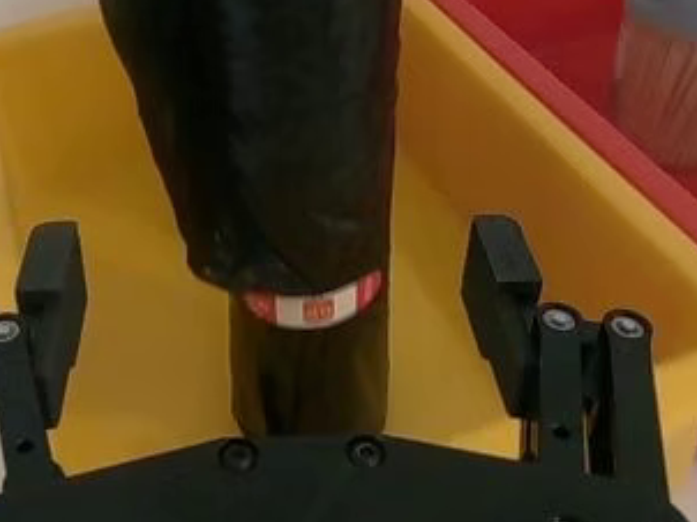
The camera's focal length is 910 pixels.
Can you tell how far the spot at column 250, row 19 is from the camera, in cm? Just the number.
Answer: 17
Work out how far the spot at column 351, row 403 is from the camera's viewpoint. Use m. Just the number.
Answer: 0.26
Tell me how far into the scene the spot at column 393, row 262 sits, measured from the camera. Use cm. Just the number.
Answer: 36
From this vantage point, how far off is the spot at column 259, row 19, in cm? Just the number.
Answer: 17
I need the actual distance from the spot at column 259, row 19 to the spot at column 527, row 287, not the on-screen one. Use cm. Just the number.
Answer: 7
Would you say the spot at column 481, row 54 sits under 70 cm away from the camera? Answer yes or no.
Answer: yes
